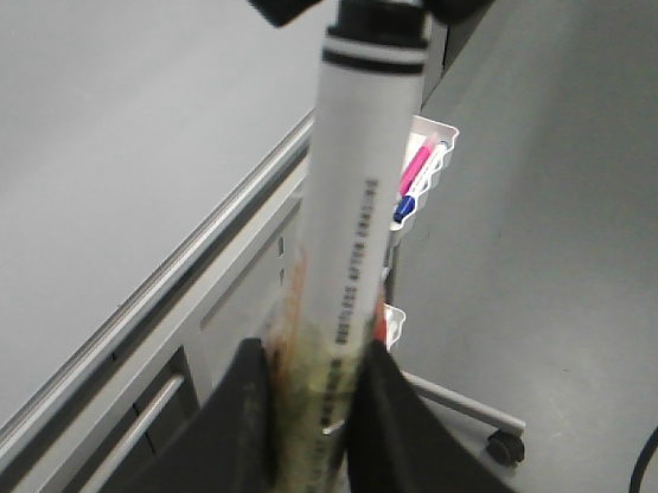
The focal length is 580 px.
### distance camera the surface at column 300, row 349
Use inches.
3.7

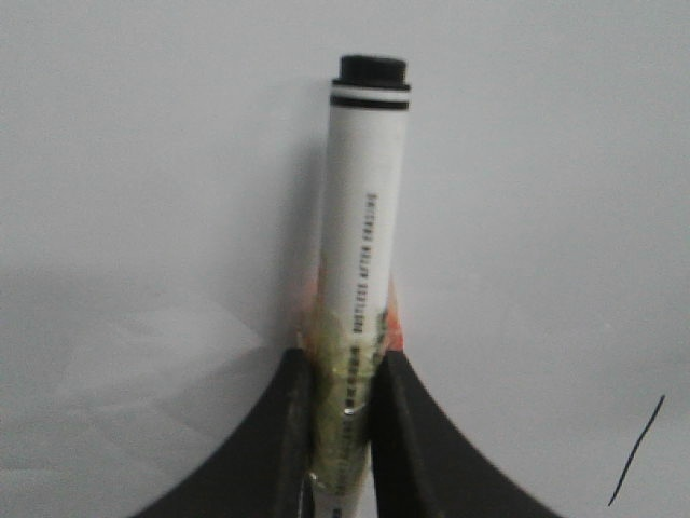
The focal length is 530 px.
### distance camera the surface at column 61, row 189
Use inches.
4.1

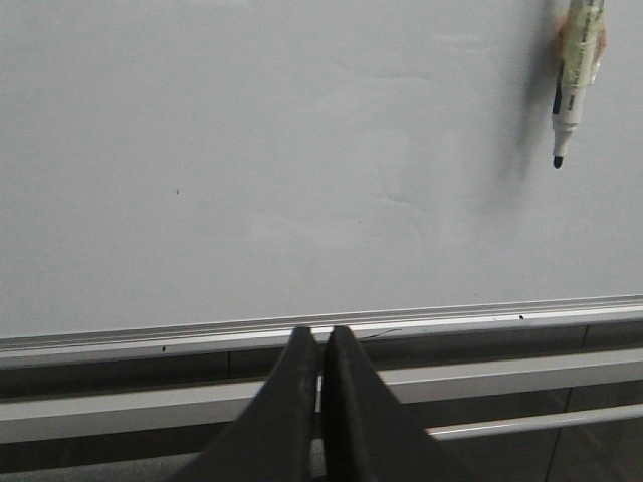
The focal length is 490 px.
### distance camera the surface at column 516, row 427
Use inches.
15.1

